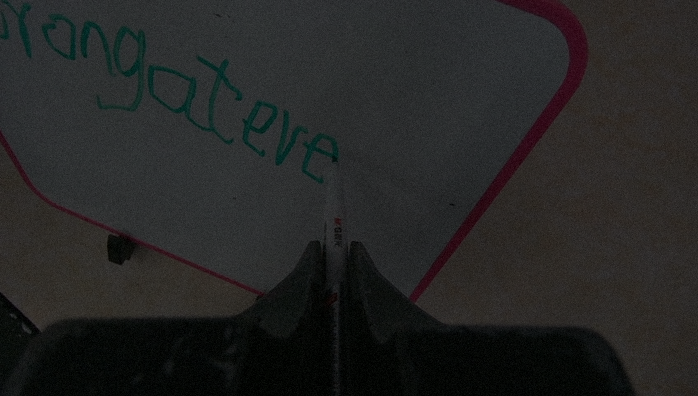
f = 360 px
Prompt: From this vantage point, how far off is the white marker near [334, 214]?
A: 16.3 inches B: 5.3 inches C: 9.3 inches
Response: B

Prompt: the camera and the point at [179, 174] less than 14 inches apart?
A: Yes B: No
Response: A

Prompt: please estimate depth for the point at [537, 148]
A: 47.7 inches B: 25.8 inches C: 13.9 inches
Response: C

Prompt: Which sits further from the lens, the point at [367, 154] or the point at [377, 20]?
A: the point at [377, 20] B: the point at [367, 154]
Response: B

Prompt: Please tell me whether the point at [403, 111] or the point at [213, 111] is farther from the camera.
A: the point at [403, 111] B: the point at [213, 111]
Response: B

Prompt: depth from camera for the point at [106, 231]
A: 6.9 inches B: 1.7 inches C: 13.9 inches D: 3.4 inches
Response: C

